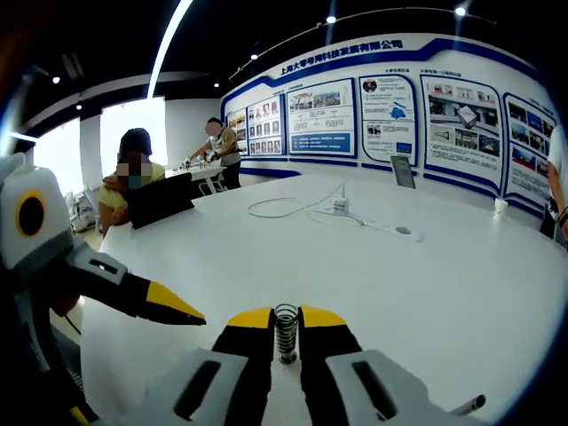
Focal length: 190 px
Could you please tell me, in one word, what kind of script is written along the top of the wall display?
Chinese
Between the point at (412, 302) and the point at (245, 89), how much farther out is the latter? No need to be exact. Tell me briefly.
117 inches behind.
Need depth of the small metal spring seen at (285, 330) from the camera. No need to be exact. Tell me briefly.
Around 4 inches.
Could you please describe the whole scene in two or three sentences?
A gripper with black and yellow fingers holds a small metal coil over a large white table, with another robotic arm at the left. A power strip with a white cable lies on the table, and a person sits behind a dark laptop or screen while others stand nearby. Blue and white display panels with photos and Chinese text cover the curved wall behind.
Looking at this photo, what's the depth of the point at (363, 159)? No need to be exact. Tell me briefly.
Somewhere near 81 inches.
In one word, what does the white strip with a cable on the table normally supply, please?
Electricity
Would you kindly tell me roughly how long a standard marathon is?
About 42 kilometres
